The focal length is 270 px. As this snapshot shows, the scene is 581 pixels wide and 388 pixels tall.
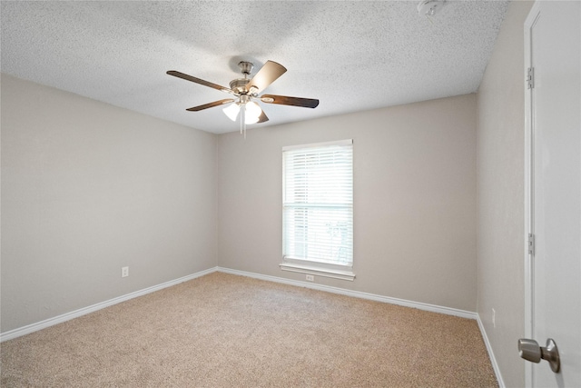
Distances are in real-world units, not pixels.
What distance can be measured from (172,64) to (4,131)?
5.51 ft

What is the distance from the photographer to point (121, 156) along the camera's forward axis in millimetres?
3410

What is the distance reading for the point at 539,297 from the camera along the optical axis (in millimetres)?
1053

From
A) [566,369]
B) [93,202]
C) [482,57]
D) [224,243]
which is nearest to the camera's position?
[566,369]

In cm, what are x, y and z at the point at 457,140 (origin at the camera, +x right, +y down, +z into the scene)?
(183, -59, 298)

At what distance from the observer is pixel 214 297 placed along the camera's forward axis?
11.5 feet

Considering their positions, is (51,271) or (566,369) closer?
(566,369)

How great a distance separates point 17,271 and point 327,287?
11.0 ft

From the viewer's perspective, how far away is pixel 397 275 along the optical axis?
10.9 feet

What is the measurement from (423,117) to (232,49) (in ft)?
7.49

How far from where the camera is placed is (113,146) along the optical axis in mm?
3324

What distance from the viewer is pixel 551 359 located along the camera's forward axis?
71cm

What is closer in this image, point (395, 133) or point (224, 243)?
point (395, 133)

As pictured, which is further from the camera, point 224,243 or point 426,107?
point 224,243

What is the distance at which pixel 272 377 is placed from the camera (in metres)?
1.96

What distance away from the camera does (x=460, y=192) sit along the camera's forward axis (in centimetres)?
297

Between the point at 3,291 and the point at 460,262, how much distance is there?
4.51 metres

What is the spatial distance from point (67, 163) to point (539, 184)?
384 centimetres

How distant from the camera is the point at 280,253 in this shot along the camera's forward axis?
417 cm

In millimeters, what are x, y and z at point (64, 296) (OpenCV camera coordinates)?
(-2385, 1084, 2871)

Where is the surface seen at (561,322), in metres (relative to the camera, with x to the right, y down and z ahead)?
(0.74, 0.35, 0.74)

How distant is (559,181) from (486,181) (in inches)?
72.1

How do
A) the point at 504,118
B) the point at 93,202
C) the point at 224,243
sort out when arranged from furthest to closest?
the point at 224,243 > the point at 93,202 > the point at 504,118
